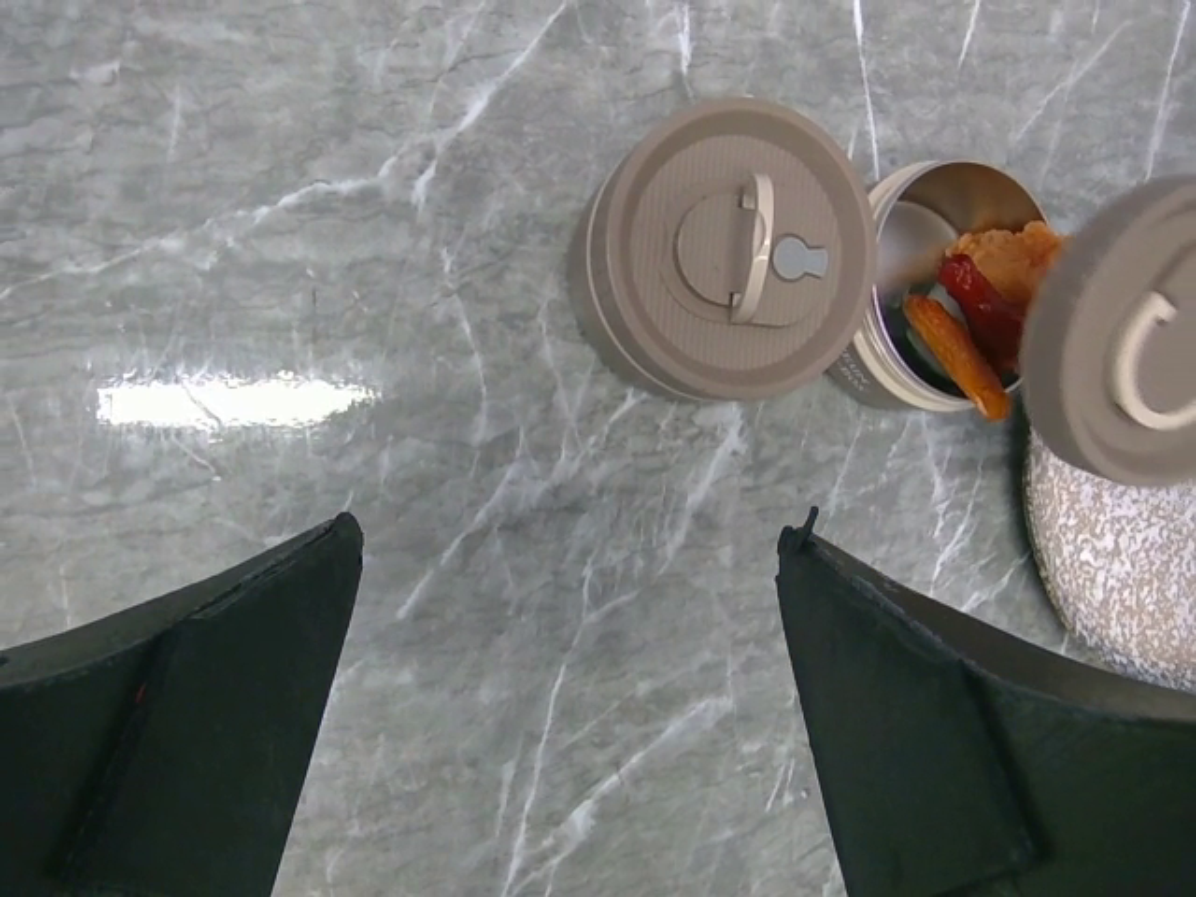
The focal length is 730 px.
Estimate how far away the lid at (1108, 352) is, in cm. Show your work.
True size ≈ 9.8 cm
Edges: (1108, 208), (1108, 477)
Size in pixels = 477 − 208 = 269 px
Depth = focal length × true size / size in pixels = 730 × 9.8 / 269 = 26.6 cm
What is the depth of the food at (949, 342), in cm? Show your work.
True size ≈ 6.7 cm
Edges: (915, 296), (1006, 417)
Size in pixels = √((1006 − 915)² + (417 − 296)²) = 151 px
Depth = focal length × true size / size in pixels = 730 × 6.7 / 151 = 32.4 cm
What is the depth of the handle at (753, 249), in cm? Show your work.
True size ≈ 5.2 cm
Edges: (746, 321), (761, 174)
Size in pixels = √((761 − 746)² + (321 − 174)²) = 148 px
Depth = focal length × true size / size in pixels = 730 × 5.2 / 148 = 25.6 cm
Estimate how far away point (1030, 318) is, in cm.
26.6
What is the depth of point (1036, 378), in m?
0.266
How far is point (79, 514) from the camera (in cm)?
27.6
